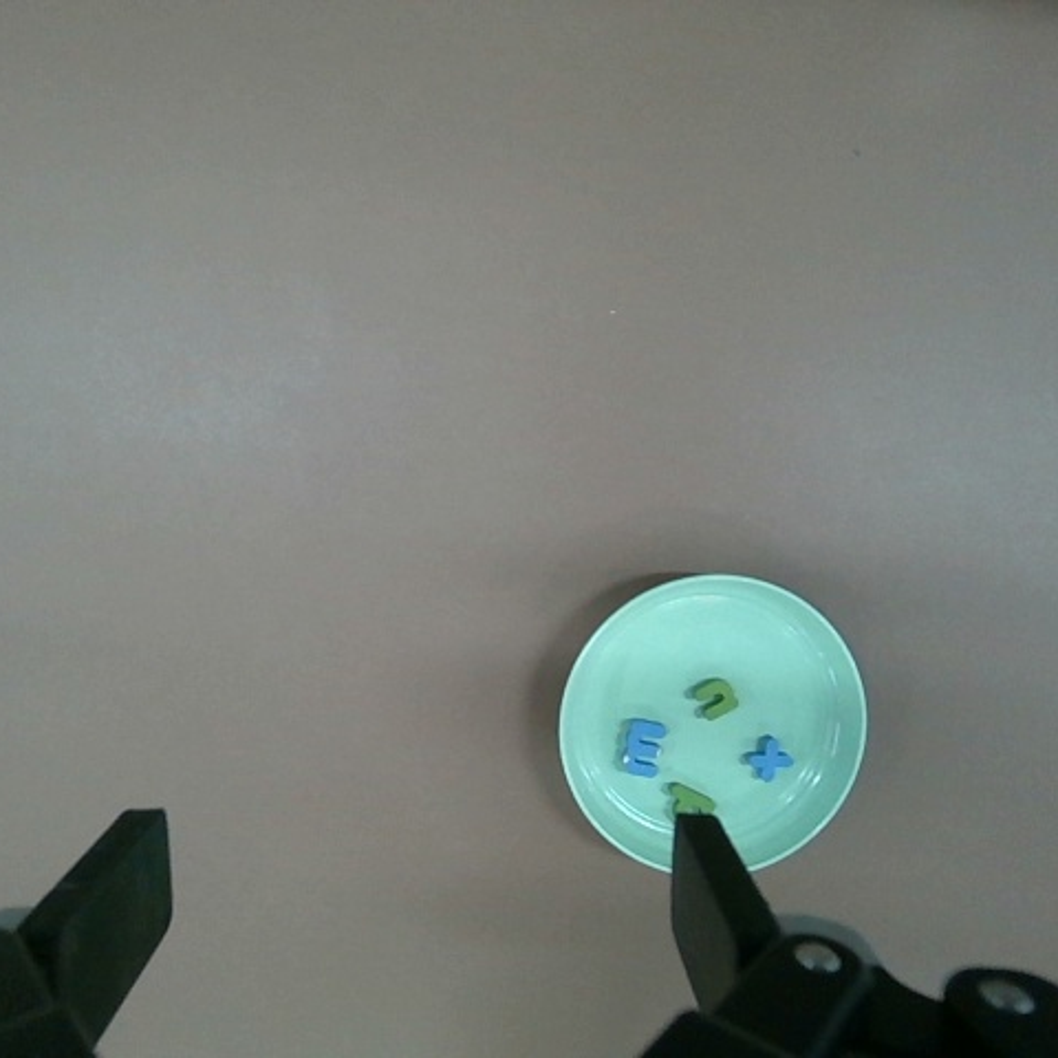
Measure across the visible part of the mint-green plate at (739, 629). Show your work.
Actual span ≈ 19.6 cm
Edges: (560, 722), (865, 722)
Apparent span = 865 − 560 = 305 px
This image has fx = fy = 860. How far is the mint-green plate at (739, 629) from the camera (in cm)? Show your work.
Depth = focal length × actual span / apparent span = 860 × 19.6 / 305 = 55.3 cm
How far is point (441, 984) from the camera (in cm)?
58.7
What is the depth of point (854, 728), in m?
0.548
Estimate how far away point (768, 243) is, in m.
0.555
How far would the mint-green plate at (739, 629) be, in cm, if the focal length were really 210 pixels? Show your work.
Depth = focal length × actual span / apparent span = 210 × 19.6 / 305 = 13.5 cm
